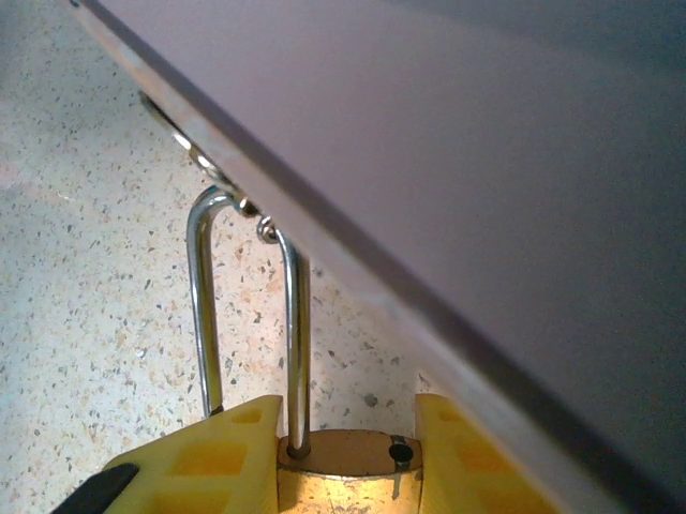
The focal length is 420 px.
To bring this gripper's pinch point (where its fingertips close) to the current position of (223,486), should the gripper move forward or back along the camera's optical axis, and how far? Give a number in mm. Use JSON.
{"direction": "back", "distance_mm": 33}

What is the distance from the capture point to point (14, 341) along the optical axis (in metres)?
0.202

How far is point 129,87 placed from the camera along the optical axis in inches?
8.25

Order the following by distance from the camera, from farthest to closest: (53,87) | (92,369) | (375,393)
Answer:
(53,87) → (92,369) → (375,393)

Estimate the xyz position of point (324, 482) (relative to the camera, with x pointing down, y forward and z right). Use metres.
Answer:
(0.039, 0.073, -0.004)

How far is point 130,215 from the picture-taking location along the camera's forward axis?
182 mm

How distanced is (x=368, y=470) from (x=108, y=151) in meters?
0.198

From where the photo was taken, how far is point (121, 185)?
0.626ft

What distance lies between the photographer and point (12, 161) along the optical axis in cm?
25.5

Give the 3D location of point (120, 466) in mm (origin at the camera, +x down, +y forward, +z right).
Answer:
(31, 63, -34)

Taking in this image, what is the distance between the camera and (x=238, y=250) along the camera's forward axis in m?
0.146

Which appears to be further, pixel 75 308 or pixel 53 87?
pixel 53 87

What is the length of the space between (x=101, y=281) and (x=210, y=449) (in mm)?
138

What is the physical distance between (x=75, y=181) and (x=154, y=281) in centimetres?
9.3

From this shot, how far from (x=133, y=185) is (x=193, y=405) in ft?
0.342

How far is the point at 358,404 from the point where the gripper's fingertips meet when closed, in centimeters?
1.9

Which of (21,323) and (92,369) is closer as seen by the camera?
(92,369)

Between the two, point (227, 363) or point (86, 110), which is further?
point (86, 110)

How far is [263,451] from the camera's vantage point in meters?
0.069

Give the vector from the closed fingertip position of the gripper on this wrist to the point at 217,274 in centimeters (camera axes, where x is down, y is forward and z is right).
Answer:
(-3.0, 5.5, -4.6)

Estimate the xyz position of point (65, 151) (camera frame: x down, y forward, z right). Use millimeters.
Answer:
(-60, 225, -151)

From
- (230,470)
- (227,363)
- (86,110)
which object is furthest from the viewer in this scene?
(86,110)

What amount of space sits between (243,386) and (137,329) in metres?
0.058

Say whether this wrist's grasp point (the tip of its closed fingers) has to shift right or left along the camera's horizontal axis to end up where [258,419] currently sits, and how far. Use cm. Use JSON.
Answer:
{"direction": "left", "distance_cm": 1.7}

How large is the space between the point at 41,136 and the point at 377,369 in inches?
9.88

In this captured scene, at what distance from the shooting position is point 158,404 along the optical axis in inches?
5.75

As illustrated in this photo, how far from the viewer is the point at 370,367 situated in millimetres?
112
